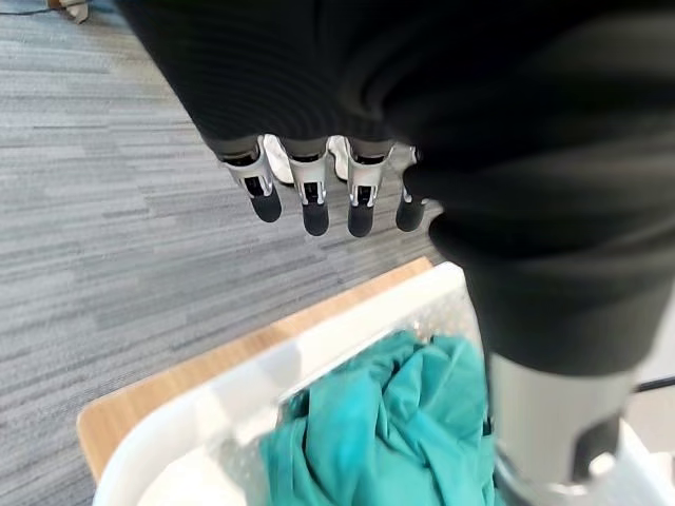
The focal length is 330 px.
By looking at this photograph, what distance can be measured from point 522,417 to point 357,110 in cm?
7.9

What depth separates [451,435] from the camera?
0.237m

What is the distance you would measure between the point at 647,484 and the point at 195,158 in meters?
0.924

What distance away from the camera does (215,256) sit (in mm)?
723

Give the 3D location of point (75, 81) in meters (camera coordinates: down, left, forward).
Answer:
(-0.437, 0.618, 0.749)

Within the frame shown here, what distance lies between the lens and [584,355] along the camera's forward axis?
6.4 cm

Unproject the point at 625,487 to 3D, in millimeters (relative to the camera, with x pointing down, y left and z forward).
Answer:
(150, -195, 225)

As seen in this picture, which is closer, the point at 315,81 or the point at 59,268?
the point at 315,81

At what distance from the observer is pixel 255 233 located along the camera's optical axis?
79.7 centimetres

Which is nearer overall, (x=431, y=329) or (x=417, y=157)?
(x=417, y=157)

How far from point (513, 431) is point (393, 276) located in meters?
0.291

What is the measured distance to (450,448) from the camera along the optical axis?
218 mm

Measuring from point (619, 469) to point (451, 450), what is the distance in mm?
123

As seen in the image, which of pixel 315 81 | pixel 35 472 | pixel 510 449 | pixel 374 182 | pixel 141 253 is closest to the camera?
pixel 315 81

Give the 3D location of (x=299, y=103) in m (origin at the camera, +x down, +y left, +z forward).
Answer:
(-0.036, 0.010, 0.070)

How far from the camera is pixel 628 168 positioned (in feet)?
0.153

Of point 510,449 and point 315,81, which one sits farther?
point 510,449

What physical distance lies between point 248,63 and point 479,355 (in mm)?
259

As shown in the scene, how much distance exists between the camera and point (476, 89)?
0.048 metres

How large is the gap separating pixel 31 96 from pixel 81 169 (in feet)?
0.681

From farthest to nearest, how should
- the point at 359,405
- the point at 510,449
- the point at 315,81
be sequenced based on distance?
the point at 359,405 > the point at 510,449 > the point at 315,81

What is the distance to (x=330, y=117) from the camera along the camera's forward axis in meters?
0.073

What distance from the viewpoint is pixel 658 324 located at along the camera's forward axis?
6.2cm
